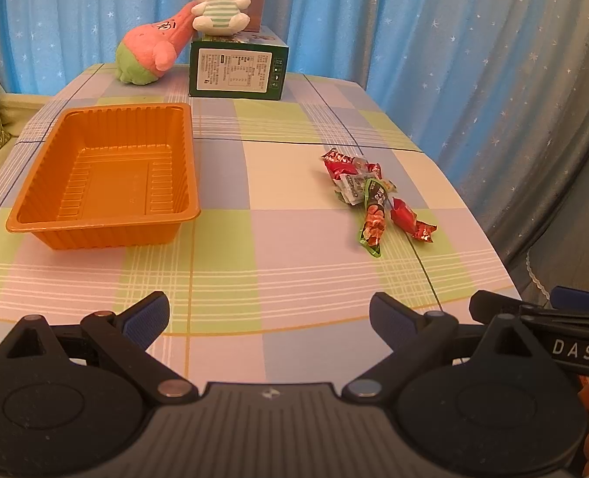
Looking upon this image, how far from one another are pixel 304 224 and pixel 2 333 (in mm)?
385

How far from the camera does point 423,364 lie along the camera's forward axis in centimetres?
7.2

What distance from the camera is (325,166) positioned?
48.3 centimetres

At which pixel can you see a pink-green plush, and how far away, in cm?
(148,55), 56.1 cm

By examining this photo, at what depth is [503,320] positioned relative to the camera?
82 millimetres

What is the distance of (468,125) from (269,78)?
0.79 meters

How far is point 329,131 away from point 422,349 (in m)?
0.59

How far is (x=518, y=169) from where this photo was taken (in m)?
1.00

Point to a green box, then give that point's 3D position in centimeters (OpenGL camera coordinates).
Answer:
(237, 68), at (-11.2, 34.9, -59.4)

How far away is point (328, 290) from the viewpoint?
1.173ft

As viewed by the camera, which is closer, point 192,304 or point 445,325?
point 445,325

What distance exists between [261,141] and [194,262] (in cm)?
27.8

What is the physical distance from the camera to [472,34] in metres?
0.76

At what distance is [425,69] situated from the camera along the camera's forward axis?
864 millimetres

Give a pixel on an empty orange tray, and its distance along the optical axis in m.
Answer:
[105,176], 0.401 m

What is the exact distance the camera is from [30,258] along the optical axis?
11.17 inches

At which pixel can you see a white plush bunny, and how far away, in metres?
(220,7), 0.519 metres

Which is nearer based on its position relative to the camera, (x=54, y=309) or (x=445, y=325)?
(x=445, y=325)

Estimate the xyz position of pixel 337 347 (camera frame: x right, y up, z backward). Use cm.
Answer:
(4.4, -10.9, -31.1)

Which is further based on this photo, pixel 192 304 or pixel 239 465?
pixel 192 304

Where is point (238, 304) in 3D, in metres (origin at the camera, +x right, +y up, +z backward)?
(-0.056, -0.067, -0.322)
